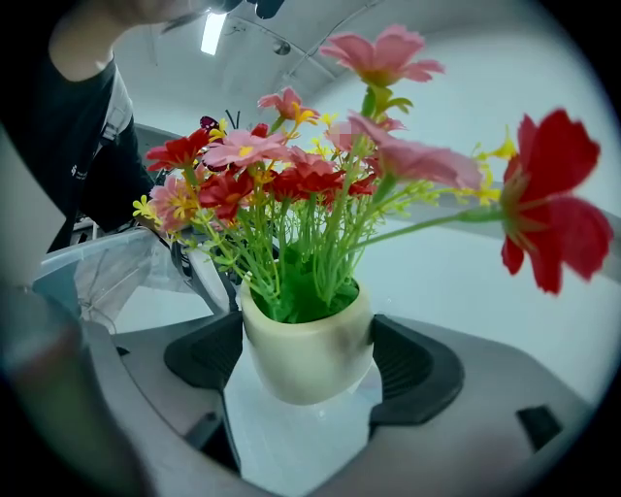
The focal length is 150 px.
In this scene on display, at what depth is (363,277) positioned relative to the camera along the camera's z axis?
79.6cm

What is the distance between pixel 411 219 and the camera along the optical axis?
64.1 cm

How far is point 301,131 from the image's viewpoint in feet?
5.018

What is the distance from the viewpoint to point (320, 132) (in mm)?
1164

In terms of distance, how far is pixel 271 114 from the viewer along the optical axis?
85.79 inches

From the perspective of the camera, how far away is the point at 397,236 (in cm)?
69.0

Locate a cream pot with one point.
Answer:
(309, 349)

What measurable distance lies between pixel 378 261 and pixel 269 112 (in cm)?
310.9

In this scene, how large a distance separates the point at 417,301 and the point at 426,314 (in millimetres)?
68

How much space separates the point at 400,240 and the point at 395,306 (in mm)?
328

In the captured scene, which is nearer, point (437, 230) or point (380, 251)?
point (437, 230)

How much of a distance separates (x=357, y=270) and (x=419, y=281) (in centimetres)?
34.9

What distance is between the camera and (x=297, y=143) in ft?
5.017

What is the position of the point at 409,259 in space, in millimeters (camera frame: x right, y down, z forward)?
(484, 76, 619)

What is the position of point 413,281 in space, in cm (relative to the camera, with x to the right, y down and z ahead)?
(48.5, 17.6, 58.2)

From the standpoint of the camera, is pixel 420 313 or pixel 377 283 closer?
pixel 420 313

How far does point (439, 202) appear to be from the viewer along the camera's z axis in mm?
544
